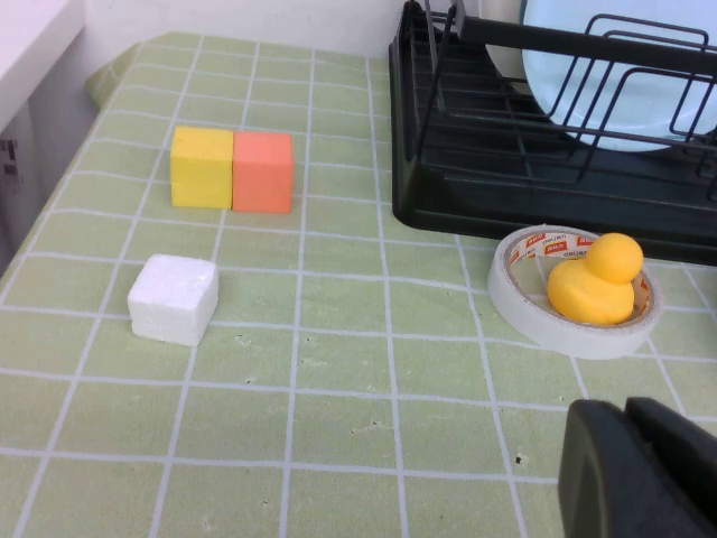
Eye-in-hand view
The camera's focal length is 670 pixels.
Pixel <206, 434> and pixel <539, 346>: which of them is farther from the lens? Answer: Pixel <539, 346>.
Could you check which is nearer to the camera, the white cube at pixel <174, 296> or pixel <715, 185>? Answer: The white cube at pixel <174, 296>.
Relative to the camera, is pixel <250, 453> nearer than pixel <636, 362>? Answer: Yes.
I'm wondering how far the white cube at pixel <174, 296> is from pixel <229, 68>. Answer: About 33.6 cm.
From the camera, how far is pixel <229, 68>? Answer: About 60.6 cm.
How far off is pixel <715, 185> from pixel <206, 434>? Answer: About 38.8 cm.
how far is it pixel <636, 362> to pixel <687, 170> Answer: About 20.4 cm.
